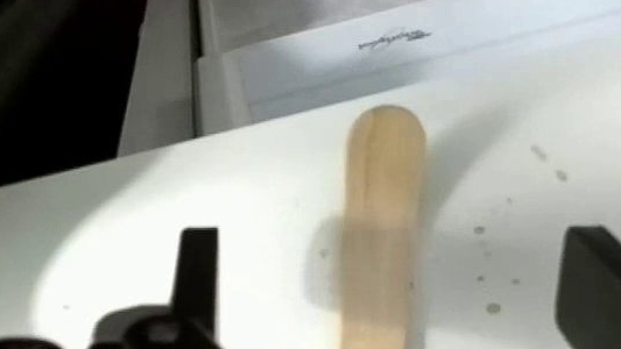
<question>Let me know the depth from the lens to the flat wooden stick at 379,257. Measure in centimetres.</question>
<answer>Around 19.1 cm.</answer>
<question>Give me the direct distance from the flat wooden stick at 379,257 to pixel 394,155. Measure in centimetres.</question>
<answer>About 2.3 cm apart.</answer>
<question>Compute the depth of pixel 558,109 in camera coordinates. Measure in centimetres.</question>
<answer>Approximately 19.2 cm.</answer>
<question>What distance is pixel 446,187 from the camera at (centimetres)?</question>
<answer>Pixel 446,187 sits about 18.8 cm away.</answer>
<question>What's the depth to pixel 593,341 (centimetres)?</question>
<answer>Estimated at 15.6 cm.</answer>
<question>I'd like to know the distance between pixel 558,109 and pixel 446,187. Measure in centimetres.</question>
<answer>Looks like 3.0 cm.</answer>
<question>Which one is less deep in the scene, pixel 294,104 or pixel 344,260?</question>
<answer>Closer: pixel 344,260</answer>
